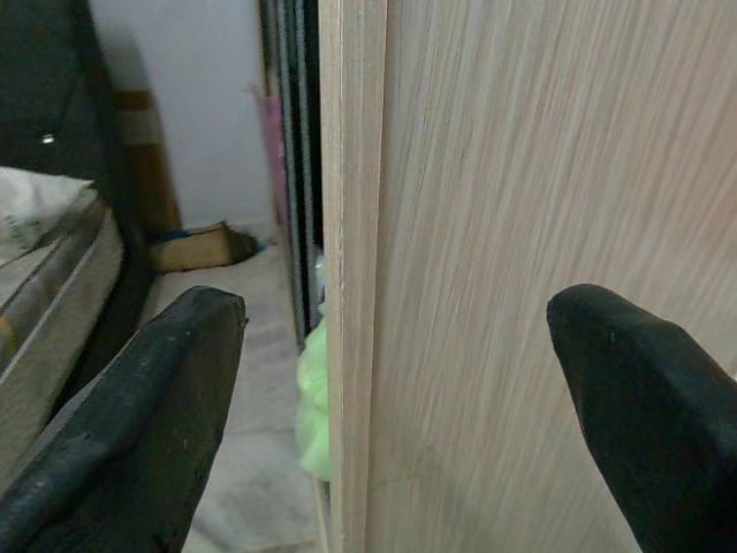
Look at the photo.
Input: Find the distance between the light wooden panel @ <507, 232> and the camera. (in metres) Round it.
Output: 0.20
Input: Find the distance between the spot at pixel <617, 93> and the camera. (in metres) Round it.
Output: 0.18
Input: Find the distance between the spot at pixel <643, 205> and the camera. (in metres) Round it.
Output: 0.21
Input: Find the distance between the spot at pixel <545, 182> and the camera. (in metres) Round it.
Output: 0.19
Input: Find the distance between the spot at pixel <685, 462> and the camera. (in metres) Round it.
Output: 0.06
